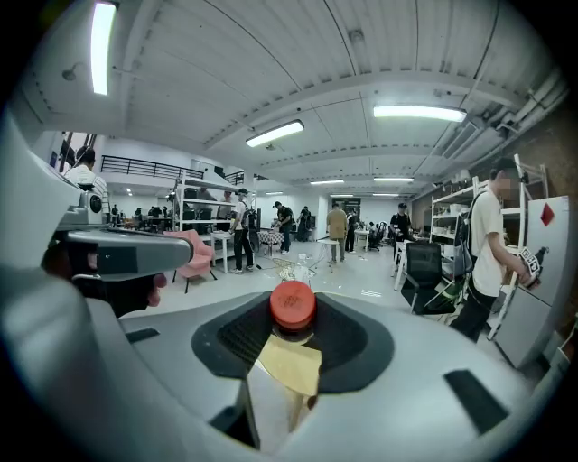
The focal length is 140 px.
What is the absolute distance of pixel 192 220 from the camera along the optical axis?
2383 millimetres

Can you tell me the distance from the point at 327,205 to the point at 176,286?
555.9 cm

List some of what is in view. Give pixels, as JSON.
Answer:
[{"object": "small bottle", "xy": [293, 309]}]

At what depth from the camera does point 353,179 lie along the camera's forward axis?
4.66 metres

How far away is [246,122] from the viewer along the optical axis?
76.57 inches

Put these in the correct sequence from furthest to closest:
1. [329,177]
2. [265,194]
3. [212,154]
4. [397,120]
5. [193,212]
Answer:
[265,194] > [329,177] > [212,154] > [193,212] > [397,120]

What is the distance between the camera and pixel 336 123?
2.04 m

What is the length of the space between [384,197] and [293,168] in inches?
145.26

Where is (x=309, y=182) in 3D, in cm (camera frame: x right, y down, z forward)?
(63.7, -169.1, 511.1)

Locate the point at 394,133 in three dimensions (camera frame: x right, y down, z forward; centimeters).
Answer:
(192.9, -177.7, 192.3)

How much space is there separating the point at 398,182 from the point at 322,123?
401.7 cm

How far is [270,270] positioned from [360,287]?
183.0 centimetres

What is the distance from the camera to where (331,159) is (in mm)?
3197

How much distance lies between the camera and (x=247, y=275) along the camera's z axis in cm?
248.1

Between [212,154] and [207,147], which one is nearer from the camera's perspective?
[207,147]

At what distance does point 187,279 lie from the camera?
65.47 inches

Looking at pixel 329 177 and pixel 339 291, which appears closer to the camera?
pixel 339 291

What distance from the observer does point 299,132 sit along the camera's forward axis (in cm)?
244.3
